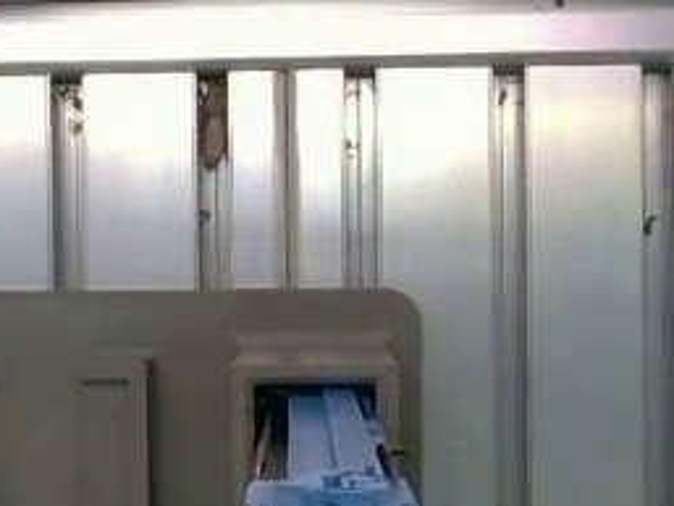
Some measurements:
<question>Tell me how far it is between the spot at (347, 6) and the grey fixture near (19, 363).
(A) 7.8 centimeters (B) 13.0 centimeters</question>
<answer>(B)</answer>
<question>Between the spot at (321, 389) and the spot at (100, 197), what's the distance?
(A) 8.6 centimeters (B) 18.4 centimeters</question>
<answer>(A)</answer>
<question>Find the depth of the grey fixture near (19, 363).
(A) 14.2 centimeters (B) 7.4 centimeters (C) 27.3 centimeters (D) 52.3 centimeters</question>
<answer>(C)</answer>
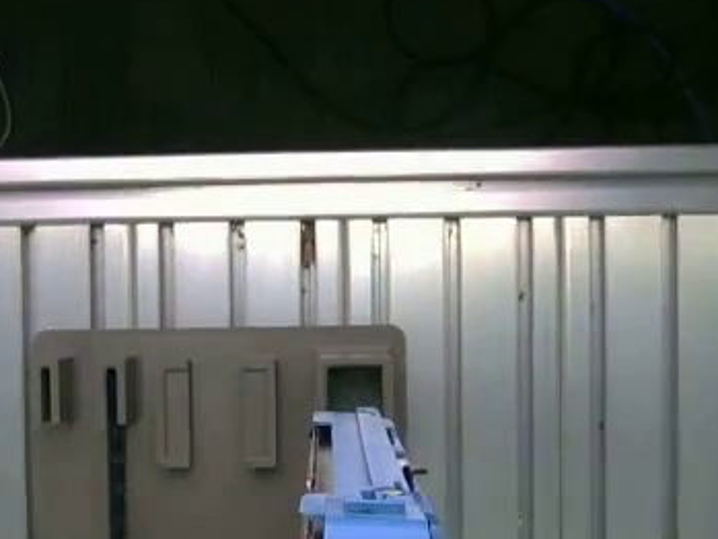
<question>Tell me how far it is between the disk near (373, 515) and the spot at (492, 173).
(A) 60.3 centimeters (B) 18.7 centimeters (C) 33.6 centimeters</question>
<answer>(C)</answer>
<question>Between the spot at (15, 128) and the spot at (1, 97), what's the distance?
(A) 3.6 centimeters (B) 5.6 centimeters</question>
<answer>(B)</answer>
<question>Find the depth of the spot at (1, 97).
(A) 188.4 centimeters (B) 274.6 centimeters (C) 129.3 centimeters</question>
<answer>(C)</answer>
